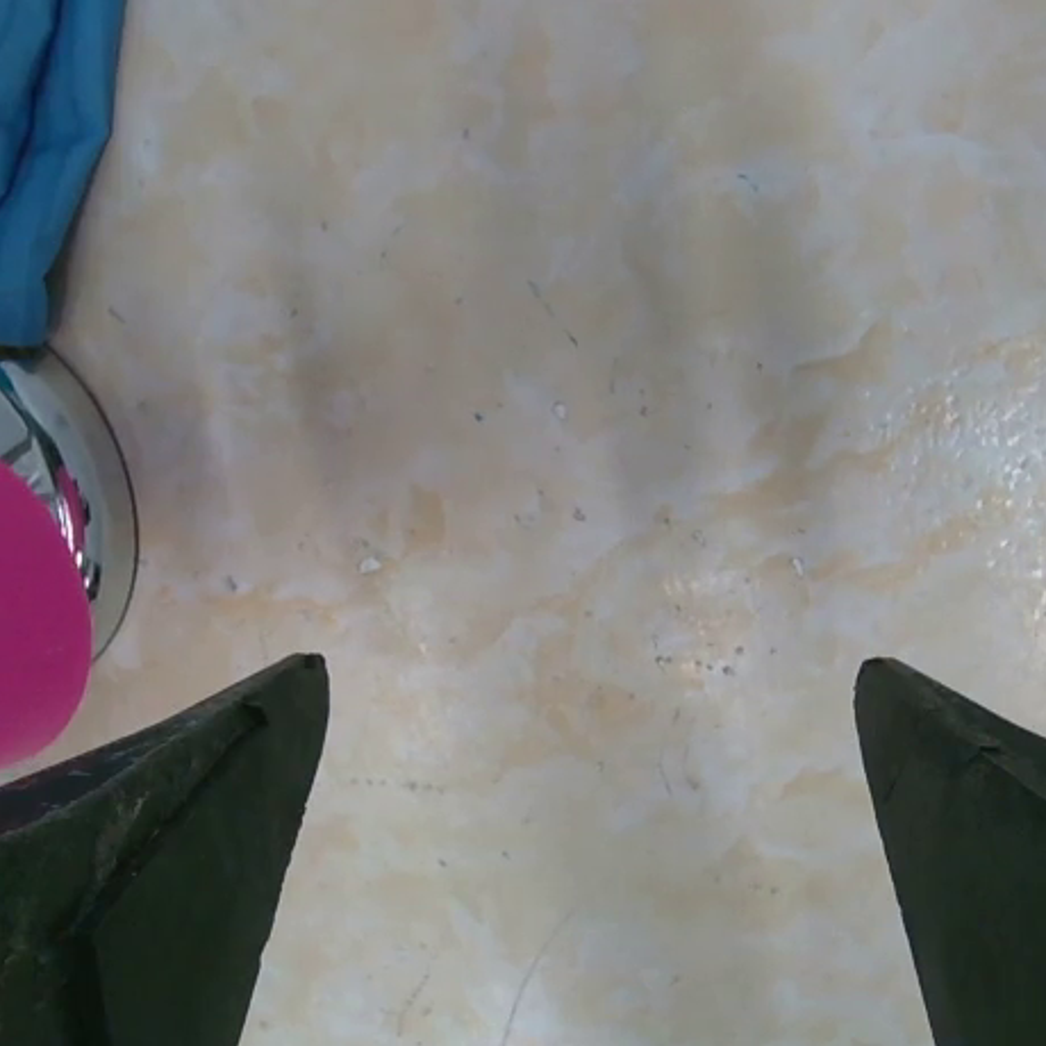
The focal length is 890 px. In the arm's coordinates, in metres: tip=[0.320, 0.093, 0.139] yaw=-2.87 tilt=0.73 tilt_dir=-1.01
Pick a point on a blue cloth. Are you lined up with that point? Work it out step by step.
Blue cloth: pixel (1, 85)
Where the gripper would land if lowered straight down: (697, 550)
Offset right in the picture ≈ -0.213 m
Offset up in the picture ≈ 0.137 m
Picture right, in the arm's axes = (cos(yaw), sin(yaw)) = (cos(-2.87), sin(-2.87)) = (-0.963, -0.268)
Picture up, in the arm's axes = (-sin(yaw), cos(yaw)) = (0.268, -0.963)
Move = offset right · picture right + offset up · picture up = -0.213 · (-0.963, -0.268) + 0.137 · (0.268, -0.963) = (0.242, -0.075) m
New position = tip + move = (0.320, 0.093) + (0.242, -0.075) = (0.562, 0.018) m
Length of the move = √(0.242² + (-0.075)²) = 0.253 m
Lined up (within 0.02 m)? 0.253 ≥ 0.02, so no
